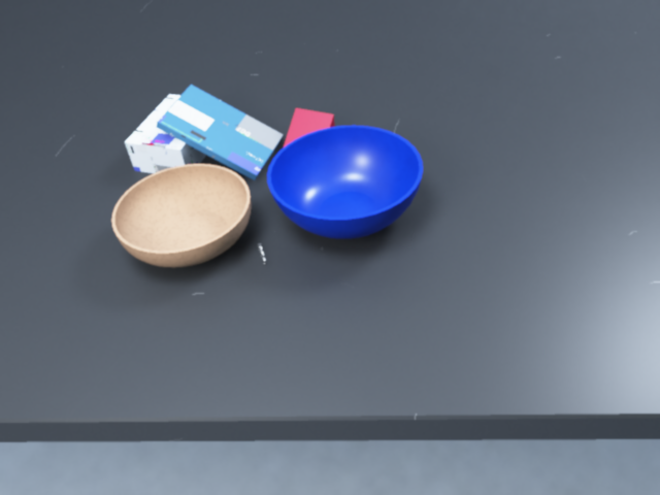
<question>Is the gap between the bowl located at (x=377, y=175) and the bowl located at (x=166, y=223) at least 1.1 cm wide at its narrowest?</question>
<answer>yes</answer>
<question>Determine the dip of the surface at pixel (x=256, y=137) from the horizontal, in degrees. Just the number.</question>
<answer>27</answer>
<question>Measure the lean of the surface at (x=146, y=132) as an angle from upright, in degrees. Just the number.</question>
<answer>90</answer>
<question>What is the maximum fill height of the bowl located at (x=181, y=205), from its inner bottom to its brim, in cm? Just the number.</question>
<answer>3.4</answer>
